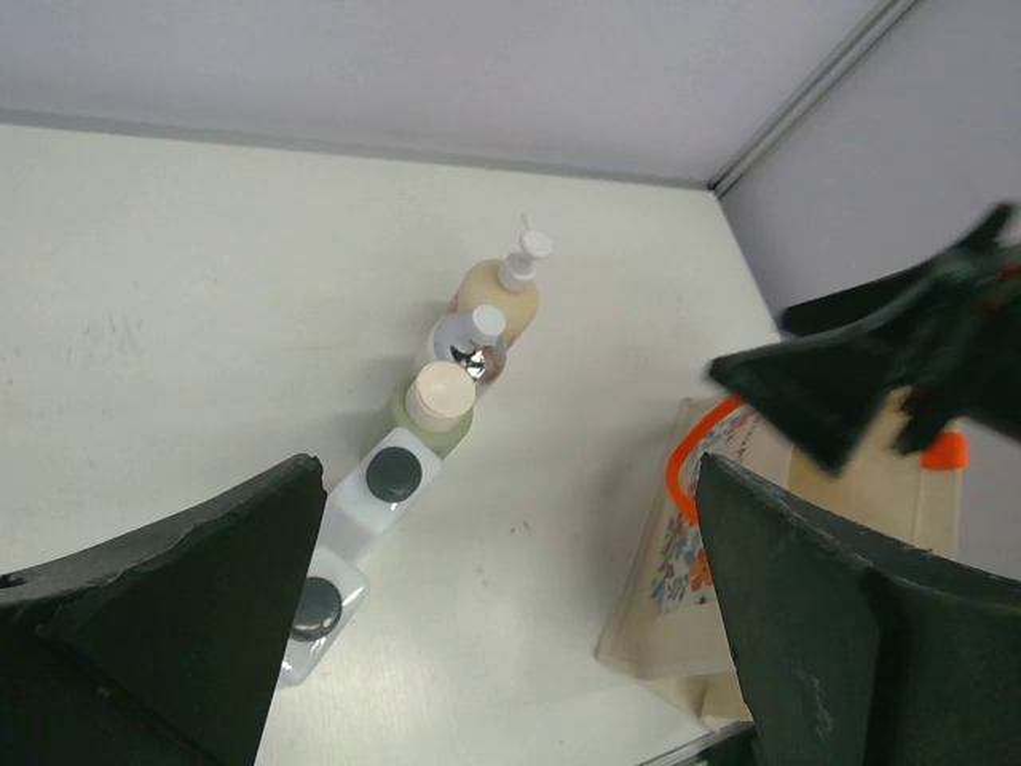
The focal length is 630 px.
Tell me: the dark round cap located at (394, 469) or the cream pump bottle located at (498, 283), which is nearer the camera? the dark round cap
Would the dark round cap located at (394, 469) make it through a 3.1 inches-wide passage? yes
